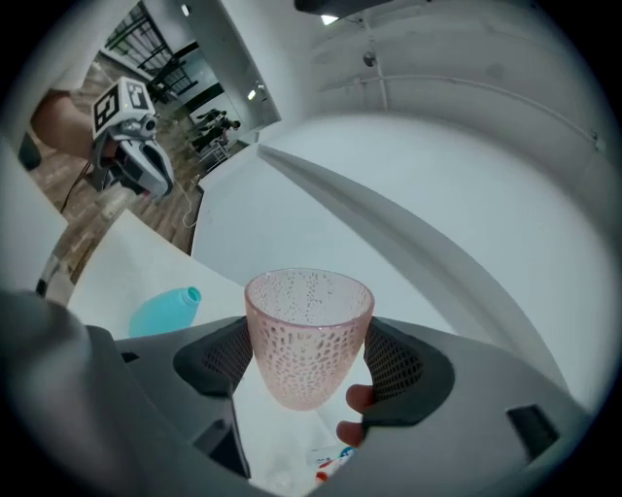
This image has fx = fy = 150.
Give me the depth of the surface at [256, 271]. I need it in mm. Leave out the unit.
839
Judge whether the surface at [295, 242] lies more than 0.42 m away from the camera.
Yes
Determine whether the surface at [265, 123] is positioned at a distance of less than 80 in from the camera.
No
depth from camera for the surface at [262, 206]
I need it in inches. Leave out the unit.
48.7
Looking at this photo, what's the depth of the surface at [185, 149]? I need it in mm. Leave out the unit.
2529
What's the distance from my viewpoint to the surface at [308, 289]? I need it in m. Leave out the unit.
0.105
